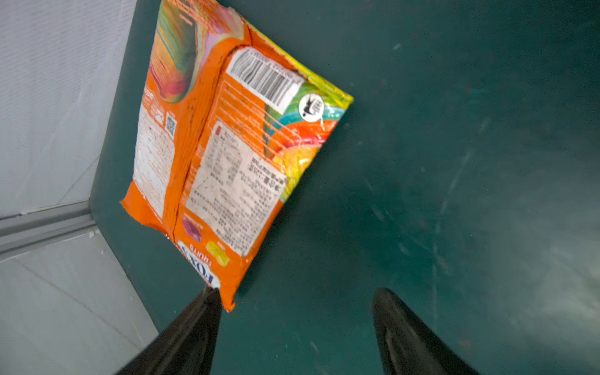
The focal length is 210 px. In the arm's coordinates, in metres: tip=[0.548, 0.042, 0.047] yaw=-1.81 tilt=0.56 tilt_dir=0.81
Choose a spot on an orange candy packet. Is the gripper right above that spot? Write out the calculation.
Orange candy packet: pixel (227, 146)
Going straight down, the gripper lands at: (323, 263)
Gap right in the image ≈ -0.044 m
Gap up in the image ≈ 0.063 m
Image right, in the arm's axes = (cos(yaw), sin(yaw)) = (cos(-1.81), sin(-1.81)) = (-0.237, -0.972)
Image up, in the arm's axes = (-sin(yaw), cos(yaw)) = (0.972, -0.237)
Move = gap right × image right + gap up × image up = -0.044 × (-0.237, -0.972) + 0.063 × (0.972, -0.237) = (0.072, 0.028) m
Goal = tip + move = (0.548, 0.042) + (0.072, 0.028) = (0.620, 0.070) m
Length of the move = √(0.072² + 0.028²) = 0.077 m
Lined up (within 0.02 m)? 0.077 ≥ 0.02, so no
